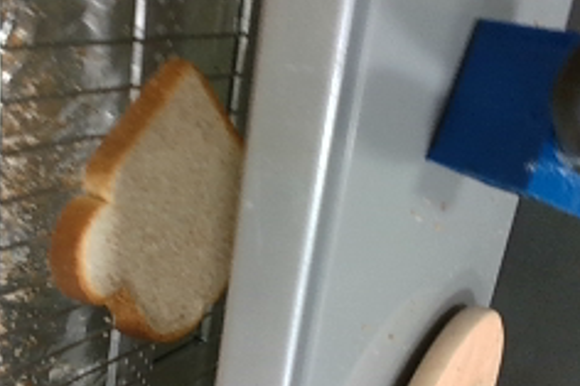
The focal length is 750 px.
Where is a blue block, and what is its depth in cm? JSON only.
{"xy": [495, 131], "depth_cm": 23.7}
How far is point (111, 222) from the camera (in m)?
0.287
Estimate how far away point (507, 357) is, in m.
0.537
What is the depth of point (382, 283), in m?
0.261
